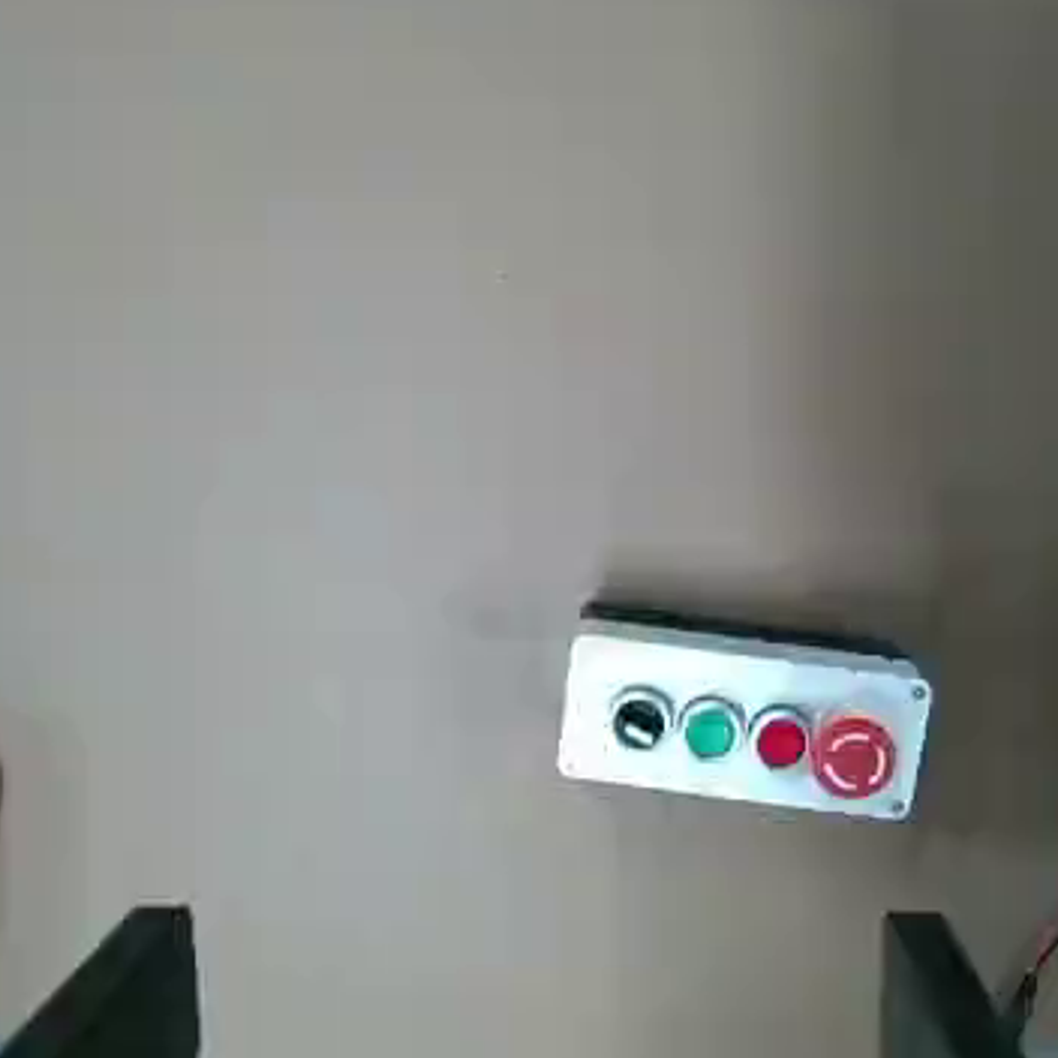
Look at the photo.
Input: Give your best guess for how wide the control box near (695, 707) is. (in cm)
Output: It measures about 8.0 centimetres.
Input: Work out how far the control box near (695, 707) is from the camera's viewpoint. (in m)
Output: It's 0.543 metres away.
